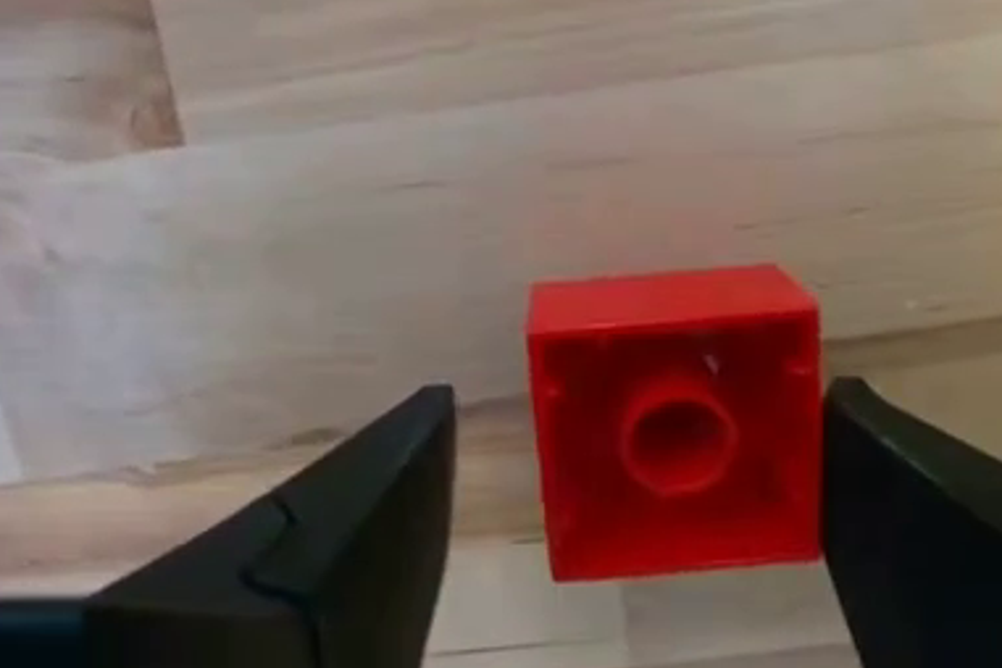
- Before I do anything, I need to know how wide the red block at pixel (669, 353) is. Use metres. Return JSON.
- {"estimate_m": 0.032}
